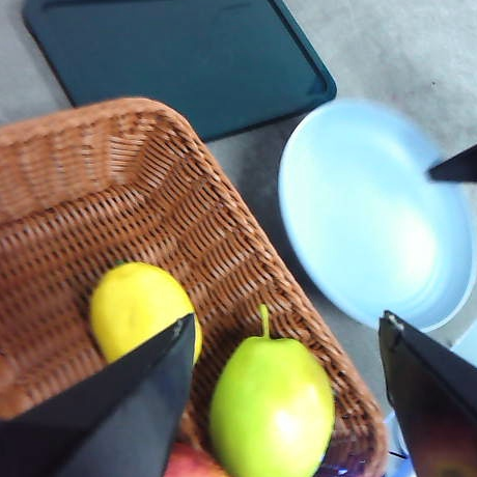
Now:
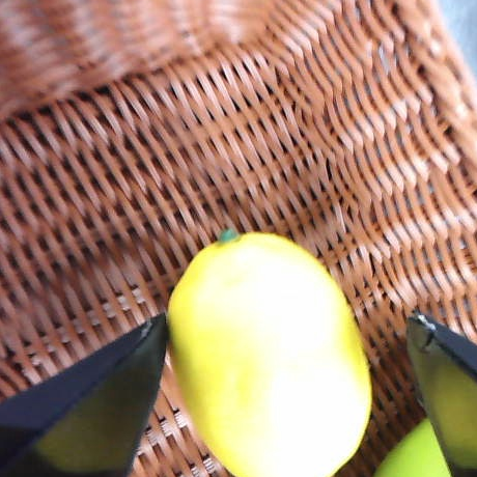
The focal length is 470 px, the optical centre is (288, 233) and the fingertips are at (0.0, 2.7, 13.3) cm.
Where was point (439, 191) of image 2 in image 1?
[230, 242]
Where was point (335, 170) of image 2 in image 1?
[180, 242]
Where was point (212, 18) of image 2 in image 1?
[107, 172]
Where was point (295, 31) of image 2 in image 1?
[152, 177]
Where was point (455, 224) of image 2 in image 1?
[241, 257]
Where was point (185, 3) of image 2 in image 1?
[93, 166]
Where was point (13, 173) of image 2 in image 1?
[9, 250]
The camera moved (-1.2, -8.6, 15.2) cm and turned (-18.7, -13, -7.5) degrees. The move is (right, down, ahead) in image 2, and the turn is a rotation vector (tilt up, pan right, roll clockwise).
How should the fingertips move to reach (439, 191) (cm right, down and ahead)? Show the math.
Match in image 1: (230, 242)
Lens distortion: small
Corrected for the turn = (230, 242) rotated by (18.7, 13, 7.5) degrees = (347, 83)
Disparity in y = 83 - 191 = -108 px
Pixels from centre = 83 - 233 = -150 px
Depth = (focal length * move down - pixels from centre * move ahead) / disparity = (470 * (-8.6) - (-150) * 15.2) / (-108) = (-4042 - (-2280)) / (-108) = -1762 / (-108) = 16.3 cm
Right of the camera = (x - centre x) * depth / focal length = (439 - 288) * 16.3 / 470 = 5.2 cm
Down from the camera = (y - centre y) * depth / focal length = (191 - 233) * 16.3 / 470 = -1.5 cm
Offset = (right, down, depth) - fingertips = (5.2, -1.5, 16.3) - (0.0, 2.7, 13.3) = (5.2, -4.2, 3.0) cm
Is that point where the fingertips would close? no
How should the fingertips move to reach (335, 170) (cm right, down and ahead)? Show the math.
Match in image 1: (180, 242)
Lens distortion: small
Corrected for the turn = (180, 242) rotated by (18.7, 13, 7.5) degrees = (297, 78)
Disparity in y = 78 - 170 = -92 px
Pixels from centre = 78 - 233 = -155 px
Depth = (focal length * move down - pixels from centre * move ahead) / disparity = (470 * (-8.6) - (-155) * 15.2) / (-92) = (-4042 - (-2356)) / (-92) = -1686 / (-92) = 18.3 cm
Right of the camera = (x - centre x) * depth / focal length = (335 - 288) * 18.3 / 470 = 1.8 cm
Down from the camera = (y - centre y) * depth / focal length = (170 - 233) * 18.3 / 470 = -2.5 cm
Offset = (right, down, depth) - fingertips = (1.8, -2.5, 18.3) - (0.0, 2.7, 13.3) = (1.8, -5.2, 5.0) cm
Is that point where the fingertips would close? no
